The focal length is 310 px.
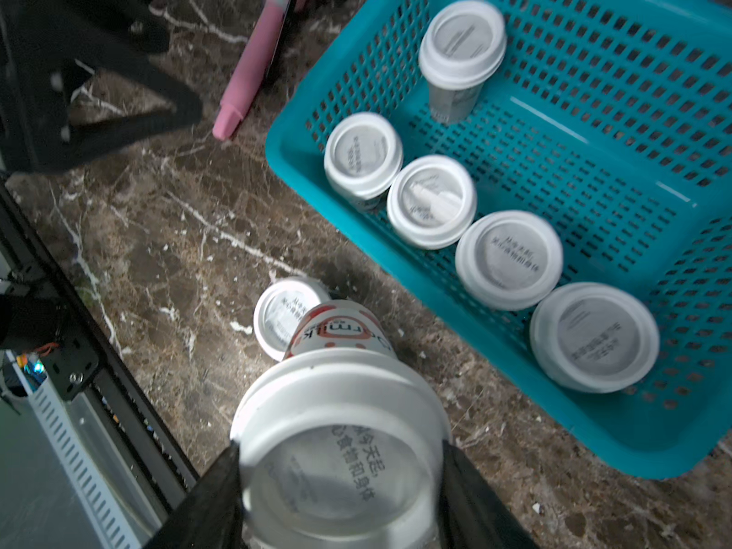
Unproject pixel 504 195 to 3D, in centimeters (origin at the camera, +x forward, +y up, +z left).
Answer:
(32.8, 7.4, -13.8)

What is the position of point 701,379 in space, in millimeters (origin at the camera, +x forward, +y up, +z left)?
(204, -59, -199)

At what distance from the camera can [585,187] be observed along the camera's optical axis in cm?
32.1

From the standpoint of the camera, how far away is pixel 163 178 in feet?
1.295

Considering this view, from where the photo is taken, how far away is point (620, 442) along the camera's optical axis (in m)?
0.191

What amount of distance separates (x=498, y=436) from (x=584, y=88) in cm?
30.3

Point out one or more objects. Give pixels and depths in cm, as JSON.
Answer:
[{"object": "turquoise basket", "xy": [672, 446], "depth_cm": 18.5}]

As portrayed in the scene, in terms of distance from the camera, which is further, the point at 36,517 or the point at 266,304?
the point at 36,517

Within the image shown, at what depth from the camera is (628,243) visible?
0.307m

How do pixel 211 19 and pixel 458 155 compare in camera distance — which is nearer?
pixel 458 155

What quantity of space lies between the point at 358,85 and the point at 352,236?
15.1cm

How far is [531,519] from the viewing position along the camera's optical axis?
275 mm

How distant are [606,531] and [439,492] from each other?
0.963ft

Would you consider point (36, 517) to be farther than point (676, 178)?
Yes

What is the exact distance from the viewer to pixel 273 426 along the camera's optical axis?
2.86 inches

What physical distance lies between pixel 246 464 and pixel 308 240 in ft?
0.951

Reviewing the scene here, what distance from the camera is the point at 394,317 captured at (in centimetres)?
32.3

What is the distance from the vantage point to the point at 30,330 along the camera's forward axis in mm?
326
